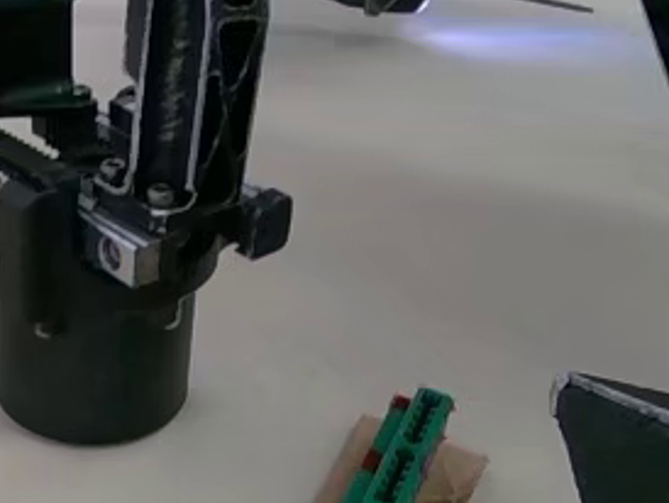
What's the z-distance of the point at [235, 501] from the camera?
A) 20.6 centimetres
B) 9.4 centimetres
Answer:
A
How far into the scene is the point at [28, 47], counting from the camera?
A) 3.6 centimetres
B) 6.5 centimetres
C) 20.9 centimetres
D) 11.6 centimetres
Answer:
C
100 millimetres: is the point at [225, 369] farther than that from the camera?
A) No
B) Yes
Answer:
B
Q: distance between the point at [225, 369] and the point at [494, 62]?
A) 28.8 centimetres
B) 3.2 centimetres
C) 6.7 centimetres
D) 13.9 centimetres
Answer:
A
